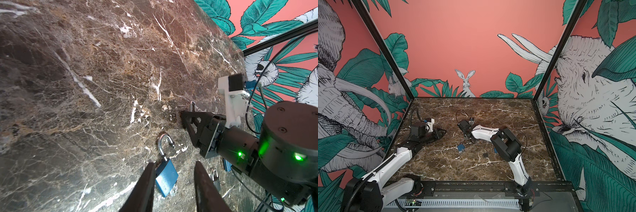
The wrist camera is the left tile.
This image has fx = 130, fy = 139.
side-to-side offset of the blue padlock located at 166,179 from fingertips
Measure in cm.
left: 1.0

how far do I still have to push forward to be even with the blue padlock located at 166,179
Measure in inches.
3.1

